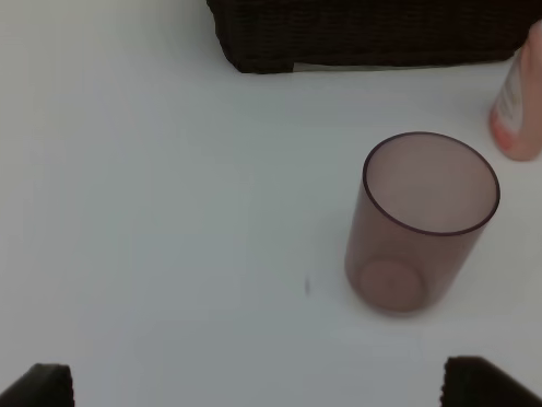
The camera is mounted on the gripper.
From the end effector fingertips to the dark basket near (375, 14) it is 40.9 cm.
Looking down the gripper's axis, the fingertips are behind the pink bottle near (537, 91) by 32.7 cm.
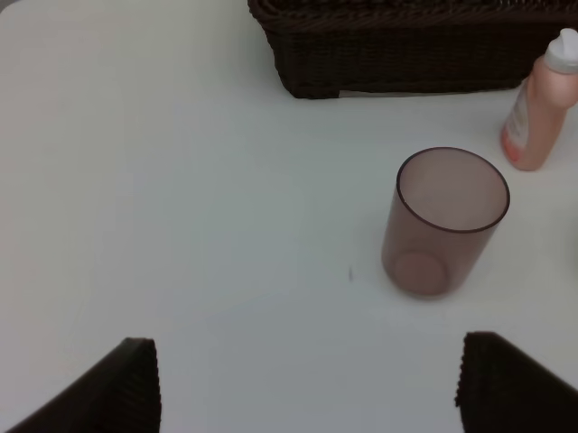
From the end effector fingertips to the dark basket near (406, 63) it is 42.0 cm.
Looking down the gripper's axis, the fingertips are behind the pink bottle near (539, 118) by 32.8 cm.
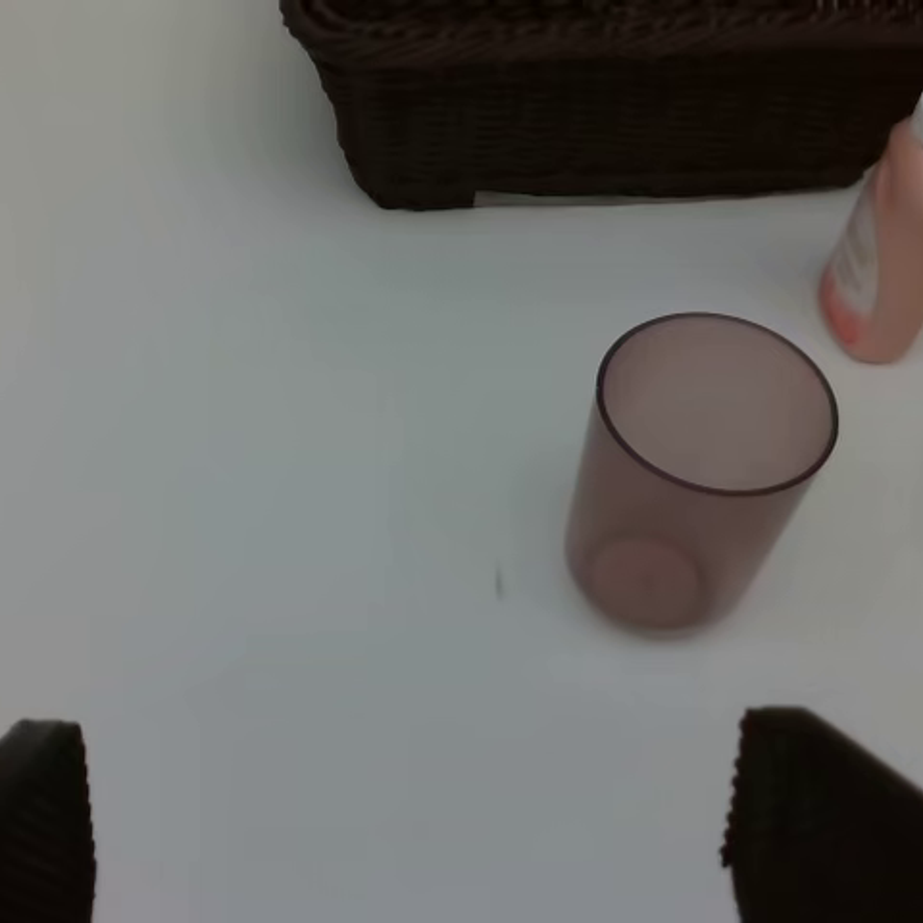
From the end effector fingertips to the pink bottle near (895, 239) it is 38.0 cm.
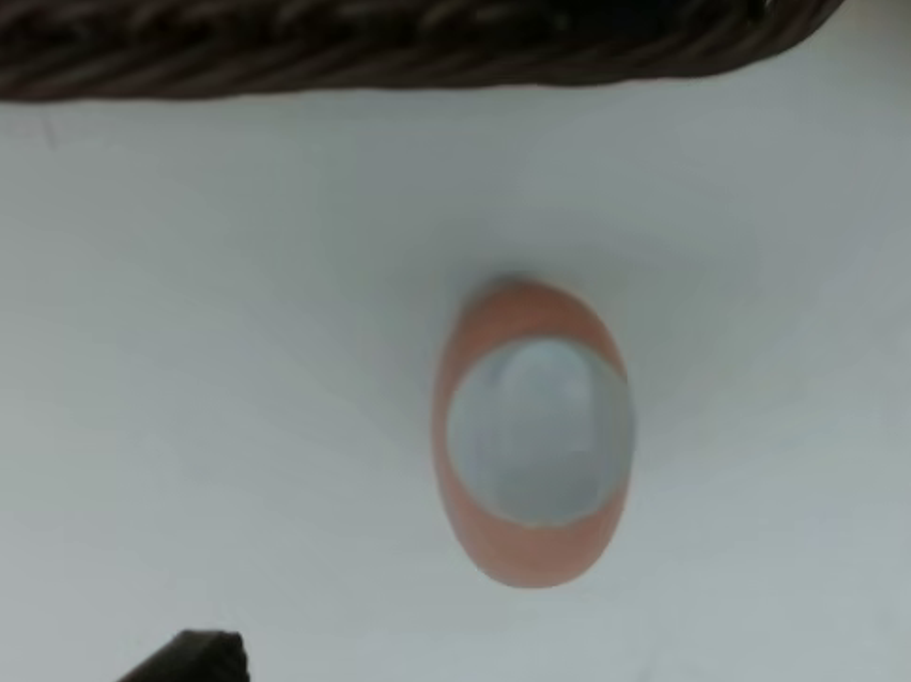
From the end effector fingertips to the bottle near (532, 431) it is 4.7 cm.
